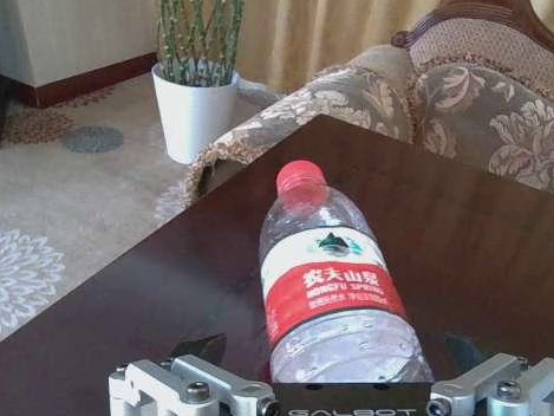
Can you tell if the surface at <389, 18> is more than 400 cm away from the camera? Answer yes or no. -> No.
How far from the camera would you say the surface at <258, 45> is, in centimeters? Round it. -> 240 cm.
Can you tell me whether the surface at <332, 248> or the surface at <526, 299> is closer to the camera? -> The surface at <332, 248>.
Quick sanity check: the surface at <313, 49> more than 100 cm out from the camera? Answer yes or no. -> Yes.
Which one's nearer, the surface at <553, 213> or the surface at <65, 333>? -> The surface at <65, 333>.
